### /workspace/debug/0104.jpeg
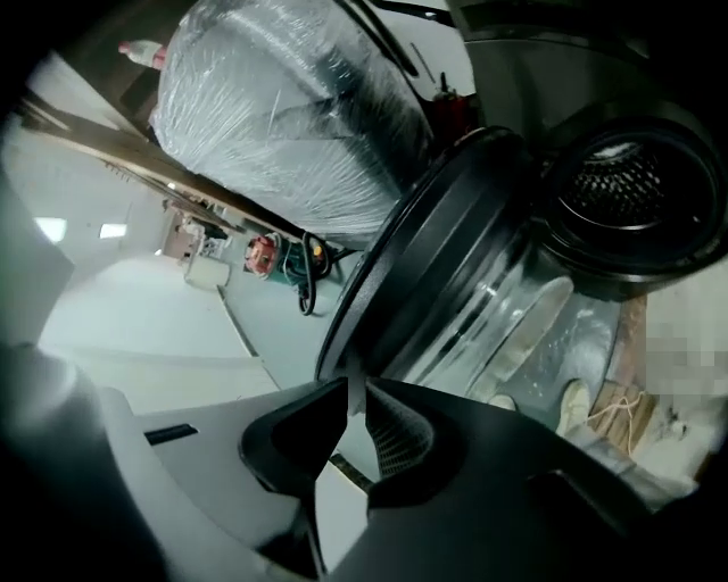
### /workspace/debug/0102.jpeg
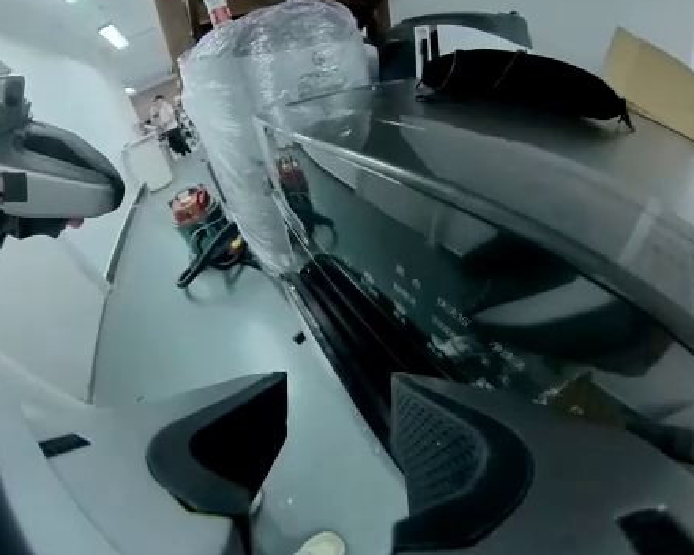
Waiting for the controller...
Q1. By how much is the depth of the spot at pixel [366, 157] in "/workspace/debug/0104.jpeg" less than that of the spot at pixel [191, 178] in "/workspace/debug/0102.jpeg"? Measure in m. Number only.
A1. 2.064

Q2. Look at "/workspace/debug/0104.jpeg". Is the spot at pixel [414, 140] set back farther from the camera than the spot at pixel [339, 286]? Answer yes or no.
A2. No

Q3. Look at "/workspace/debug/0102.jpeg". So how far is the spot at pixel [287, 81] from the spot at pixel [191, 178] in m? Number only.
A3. 2.707

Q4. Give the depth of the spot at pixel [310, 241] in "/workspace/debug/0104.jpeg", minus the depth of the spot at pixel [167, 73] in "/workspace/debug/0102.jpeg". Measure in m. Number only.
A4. -1.700

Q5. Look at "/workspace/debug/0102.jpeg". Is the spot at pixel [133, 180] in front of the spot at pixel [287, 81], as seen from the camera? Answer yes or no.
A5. No

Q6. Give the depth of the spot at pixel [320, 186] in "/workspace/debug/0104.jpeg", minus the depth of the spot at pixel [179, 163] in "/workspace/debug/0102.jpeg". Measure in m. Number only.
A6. -2.584

